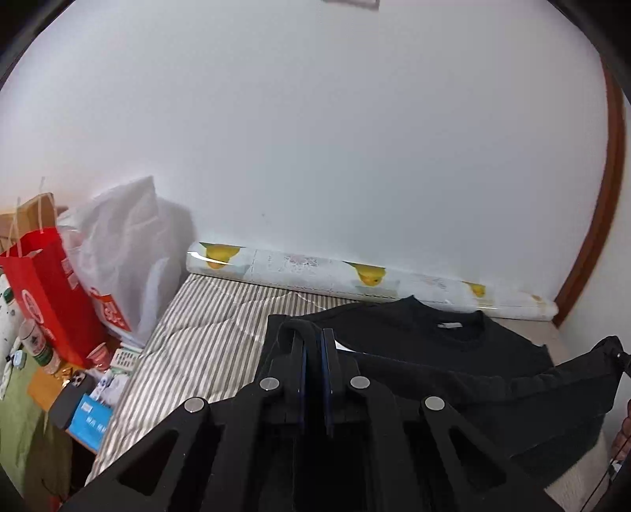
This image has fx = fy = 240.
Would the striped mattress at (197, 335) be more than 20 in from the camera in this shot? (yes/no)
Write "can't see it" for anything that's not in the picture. No.
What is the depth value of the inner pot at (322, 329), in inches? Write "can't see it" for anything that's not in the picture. can't see it
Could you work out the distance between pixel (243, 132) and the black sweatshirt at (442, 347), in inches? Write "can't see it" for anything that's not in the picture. Between pixel (243, 132) and the black sweatshirt at (442, 347), the distance is 18.5 in.
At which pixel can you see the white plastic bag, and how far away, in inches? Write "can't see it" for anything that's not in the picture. (126, 252), 12.8 in
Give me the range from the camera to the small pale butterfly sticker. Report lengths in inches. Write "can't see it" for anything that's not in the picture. can't see it
